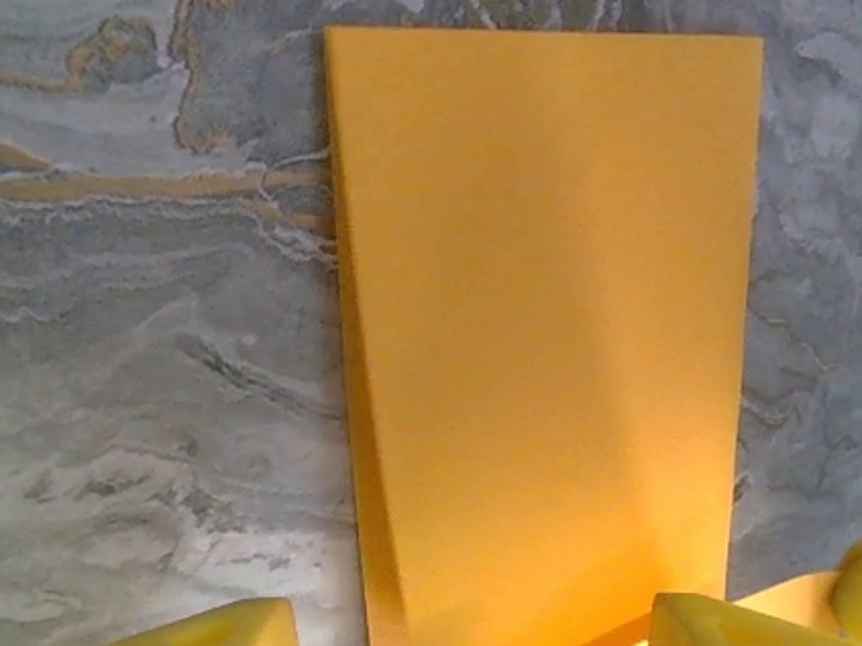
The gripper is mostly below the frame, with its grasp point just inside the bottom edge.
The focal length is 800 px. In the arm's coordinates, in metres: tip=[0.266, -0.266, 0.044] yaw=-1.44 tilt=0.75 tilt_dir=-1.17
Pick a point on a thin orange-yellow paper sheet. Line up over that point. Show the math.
Thin orange-yellow paper sheet: at (545, 190)
Spot straight below the gripper: (329, 543)
Offset right in the picture ≈ 0.040 m
Offset up in the picture ≈ 0.048 m
Picture right, in the arm's axes = (cos(yaw), sin(yaw)) = (cos(-1.44), sin(-1.44)) = (0.130, -0.991)
Picture up, in the arm's axes = (-sin(yaw), cos(yaw)) = (0.991, 0.130)
Move = offset right × picture right + offset up × picture up = 0.040 × (0.130, -0.991) + 0.048 × (0.991, 0.130) = (0.053, -0.033) m
Goal = tip + move = (0.266, -0.266) + (0.053, -0.033) = (0.319, -0.299) m
Length of the move = √(0.053² + (-0.033)²) = 0.062 m
Lined up before moving (within 0.02 m)? 0.062 ≥ 0.02, so no
